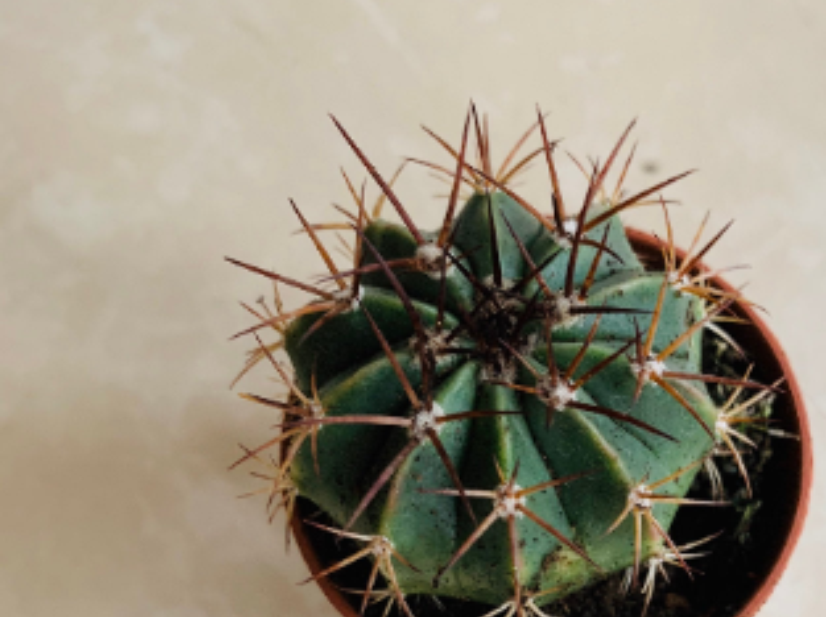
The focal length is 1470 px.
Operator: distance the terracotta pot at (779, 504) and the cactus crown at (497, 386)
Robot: 2.7 inches
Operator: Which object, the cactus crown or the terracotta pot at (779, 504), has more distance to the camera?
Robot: The terracotta pot
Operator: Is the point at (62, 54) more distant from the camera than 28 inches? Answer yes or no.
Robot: No
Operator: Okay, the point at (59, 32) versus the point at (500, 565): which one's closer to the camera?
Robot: The point at (500, 565)
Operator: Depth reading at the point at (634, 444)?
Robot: 8.0 inches
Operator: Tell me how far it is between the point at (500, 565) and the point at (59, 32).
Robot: 7.3 inches
